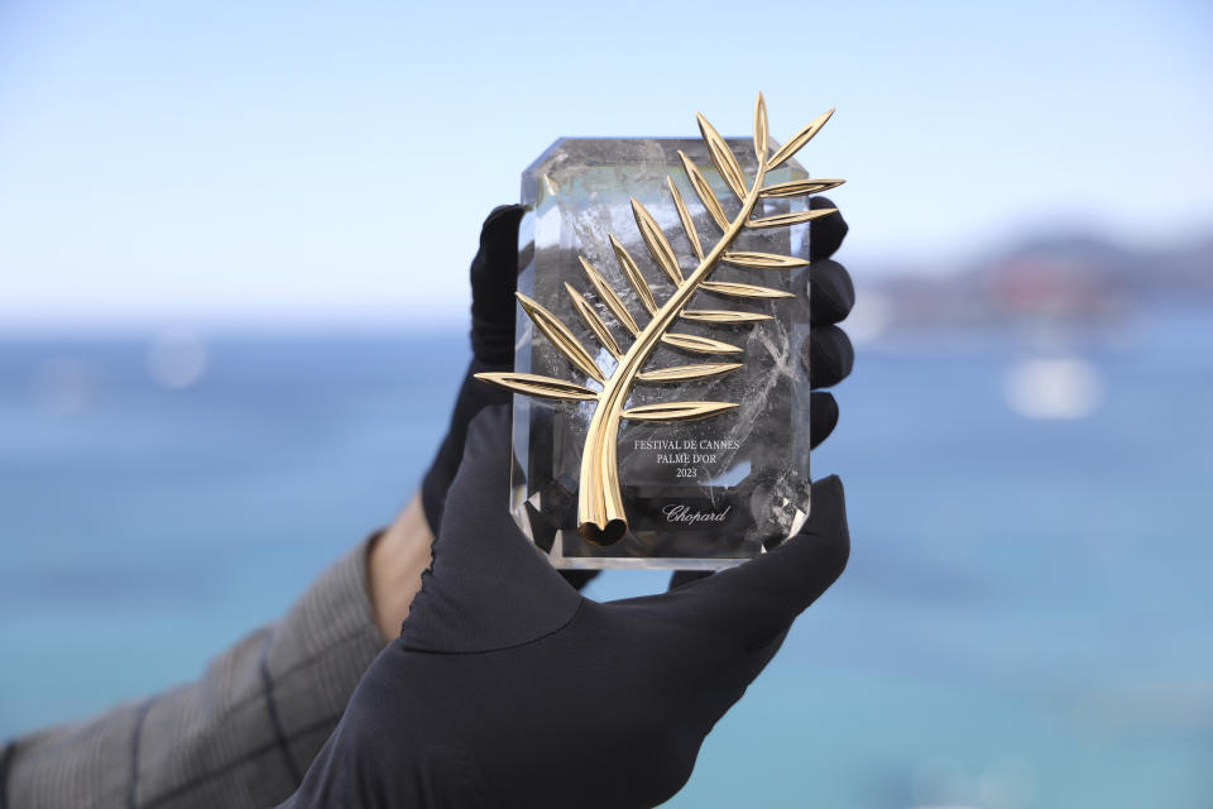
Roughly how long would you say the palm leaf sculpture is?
0.132 m

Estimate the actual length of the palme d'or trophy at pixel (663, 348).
0.124 m

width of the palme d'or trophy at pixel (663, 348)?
0.080 m

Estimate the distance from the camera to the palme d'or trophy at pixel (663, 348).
0.309 m

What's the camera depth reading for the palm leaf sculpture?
0.308 m

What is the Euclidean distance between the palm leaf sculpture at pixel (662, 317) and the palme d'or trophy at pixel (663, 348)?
0.008 m

